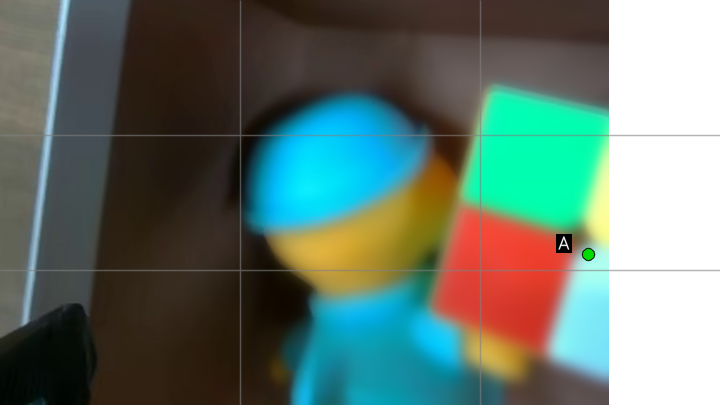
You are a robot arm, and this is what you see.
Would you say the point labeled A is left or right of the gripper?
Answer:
Right.
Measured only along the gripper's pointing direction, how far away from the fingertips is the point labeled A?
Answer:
1.4 cm.
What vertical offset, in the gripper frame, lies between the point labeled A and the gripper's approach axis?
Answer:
Up by 0.6 cm.
